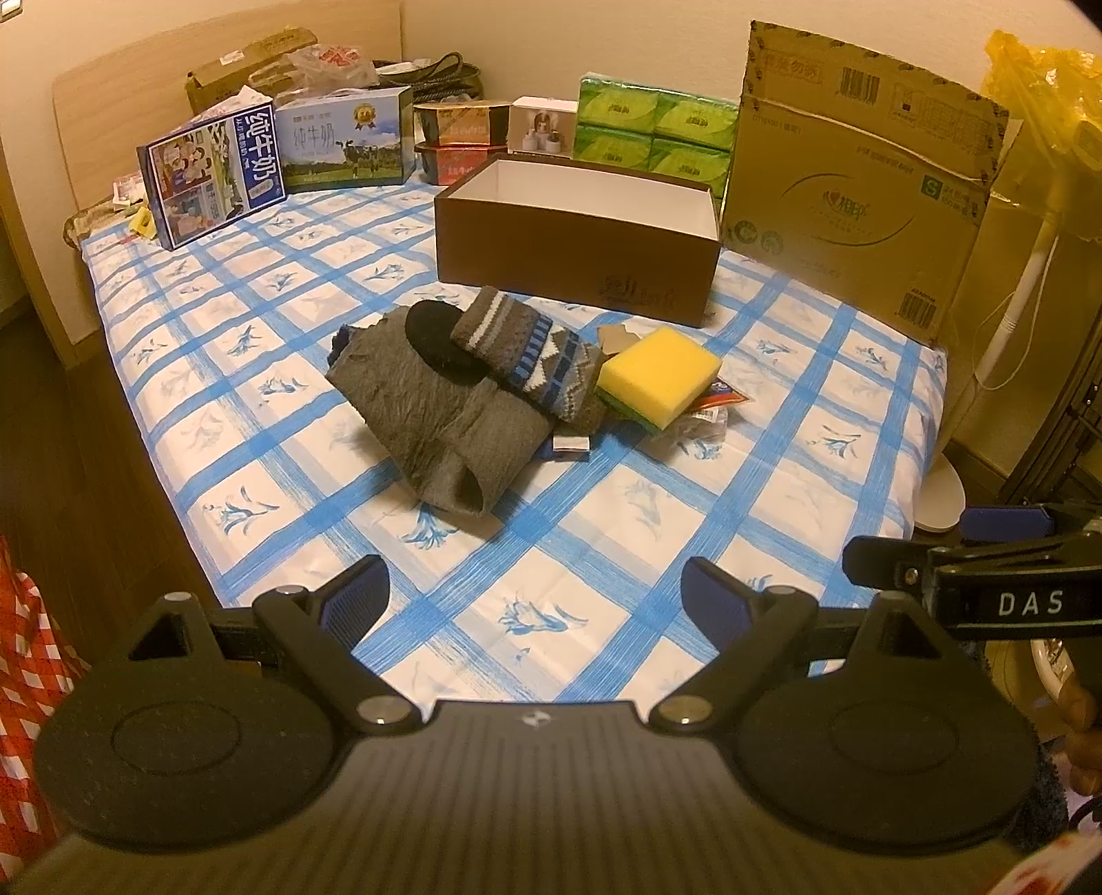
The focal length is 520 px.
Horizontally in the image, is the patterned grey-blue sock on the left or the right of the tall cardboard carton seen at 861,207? Left
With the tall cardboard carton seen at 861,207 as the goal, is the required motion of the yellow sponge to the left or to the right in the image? Right
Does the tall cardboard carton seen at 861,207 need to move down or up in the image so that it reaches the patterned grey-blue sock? Down
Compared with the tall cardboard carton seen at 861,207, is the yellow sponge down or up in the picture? Down
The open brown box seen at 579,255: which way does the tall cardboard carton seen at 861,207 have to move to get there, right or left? Left
